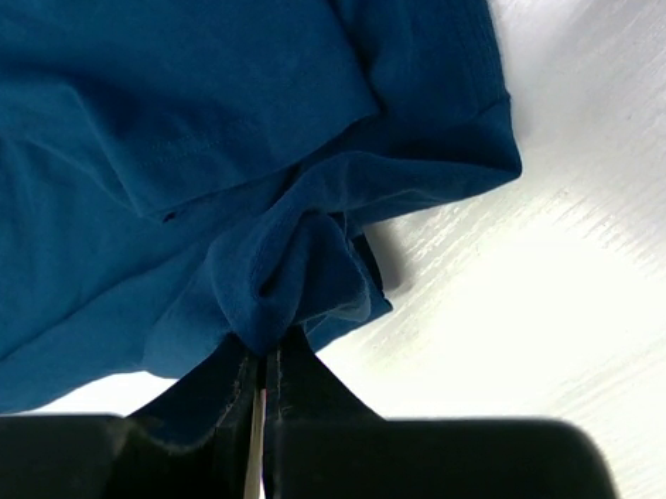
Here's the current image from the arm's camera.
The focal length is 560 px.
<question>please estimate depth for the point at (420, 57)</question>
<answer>around 18.1 cm</answer>
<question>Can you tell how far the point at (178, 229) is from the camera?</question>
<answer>around 24.5 cm</answer>
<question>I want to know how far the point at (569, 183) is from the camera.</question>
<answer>around 18.5 cm</answer>
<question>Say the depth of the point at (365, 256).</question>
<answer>around 21.7 cm</answer>
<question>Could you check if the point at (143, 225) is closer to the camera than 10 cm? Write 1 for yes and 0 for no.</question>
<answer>0</answer>
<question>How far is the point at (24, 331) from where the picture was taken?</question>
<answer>around 31.9 cm</answer>
